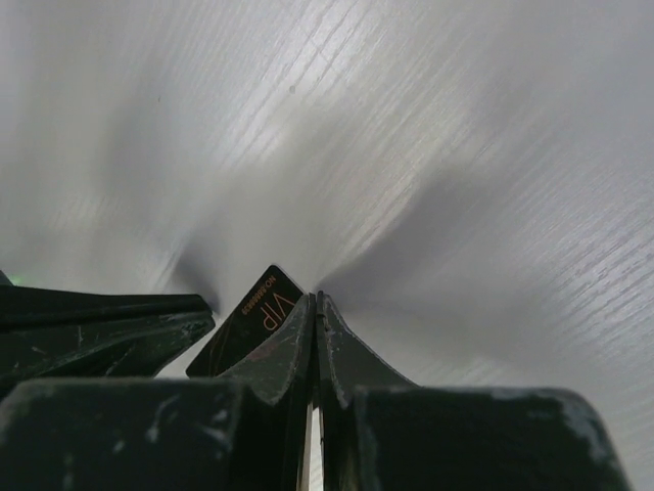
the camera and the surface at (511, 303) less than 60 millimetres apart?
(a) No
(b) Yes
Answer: a
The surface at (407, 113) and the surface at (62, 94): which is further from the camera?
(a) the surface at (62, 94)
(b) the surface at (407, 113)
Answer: a
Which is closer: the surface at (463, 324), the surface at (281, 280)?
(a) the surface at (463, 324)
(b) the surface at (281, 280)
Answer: a
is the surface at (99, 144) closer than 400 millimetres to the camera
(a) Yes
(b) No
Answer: a
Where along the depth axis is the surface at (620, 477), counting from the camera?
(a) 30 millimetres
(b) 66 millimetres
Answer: a
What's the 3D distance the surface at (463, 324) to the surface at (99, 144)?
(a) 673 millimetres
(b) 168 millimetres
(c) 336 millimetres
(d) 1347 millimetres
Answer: b
